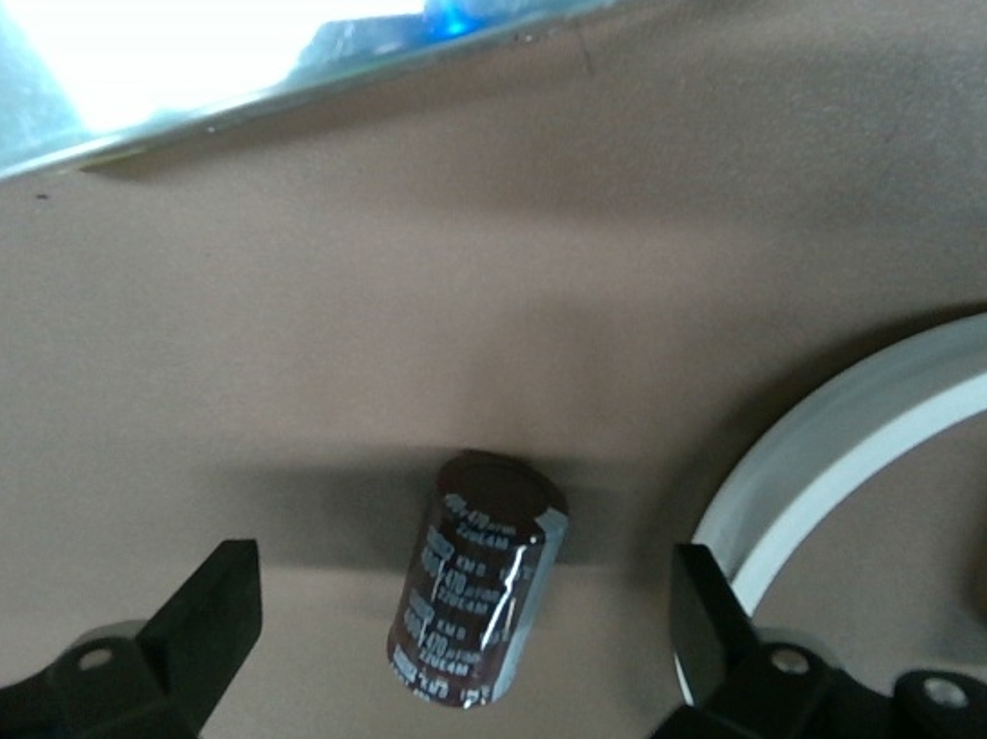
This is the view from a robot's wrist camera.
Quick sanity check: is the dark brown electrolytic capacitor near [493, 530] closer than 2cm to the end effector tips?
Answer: no
